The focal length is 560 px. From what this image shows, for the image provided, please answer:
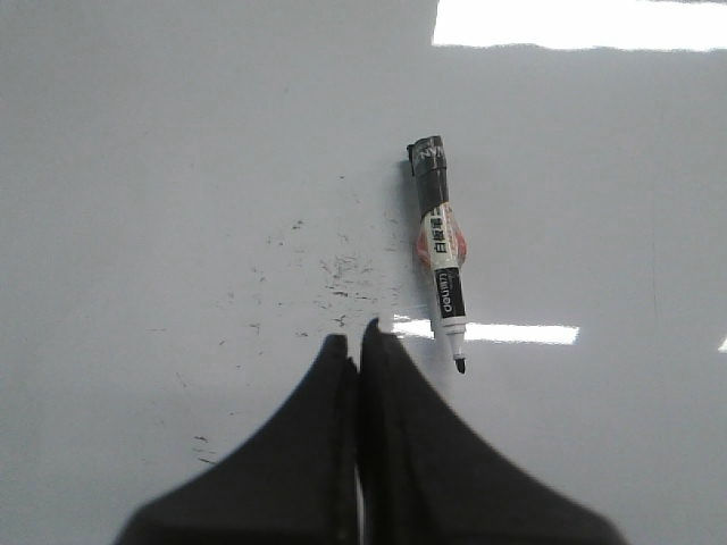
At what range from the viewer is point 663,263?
13.53 inches

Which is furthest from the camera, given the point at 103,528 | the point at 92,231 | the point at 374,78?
the point at 374,78

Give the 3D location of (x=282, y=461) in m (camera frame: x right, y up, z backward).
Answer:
(-0.010, -0.027, -0.071)

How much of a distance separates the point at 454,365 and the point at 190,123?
0.729 ft

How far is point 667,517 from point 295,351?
0.756 ft

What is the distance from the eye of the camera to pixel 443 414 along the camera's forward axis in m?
0.088

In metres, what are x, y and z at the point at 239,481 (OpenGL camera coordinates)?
(-0.015, -0.027, -0.065)

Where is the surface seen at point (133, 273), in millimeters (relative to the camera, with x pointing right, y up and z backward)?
(-138, -15, -336)

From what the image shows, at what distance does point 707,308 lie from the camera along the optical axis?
0.339 metres

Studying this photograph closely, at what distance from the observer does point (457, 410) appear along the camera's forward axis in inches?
12.80

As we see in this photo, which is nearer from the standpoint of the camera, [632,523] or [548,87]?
[632,523]

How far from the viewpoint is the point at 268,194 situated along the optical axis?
0.347 m

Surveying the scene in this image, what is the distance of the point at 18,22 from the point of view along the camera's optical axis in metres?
0.365

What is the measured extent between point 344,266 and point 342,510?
277 millimetres

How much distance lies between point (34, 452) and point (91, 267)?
108mm

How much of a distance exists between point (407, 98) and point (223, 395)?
0.707 ft

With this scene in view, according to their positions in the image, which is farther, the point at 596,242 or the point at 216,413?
the point at 596,242

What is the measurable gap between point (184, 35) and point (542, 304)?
0.933 feet

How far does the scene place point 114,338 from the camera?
12.92 inches

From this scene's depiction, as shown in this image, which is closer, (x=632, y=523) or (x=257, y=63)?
(x=632, y=523)

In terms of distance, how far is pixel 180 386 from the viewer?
1.063 feet

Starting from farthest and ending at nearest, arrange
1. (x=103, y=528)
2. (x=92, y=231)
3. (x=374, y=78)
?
1. (x=374, y=78)
2. (x=92, y=231)
3. (x=103, y=528)

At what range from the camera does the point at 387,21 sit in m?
0.369
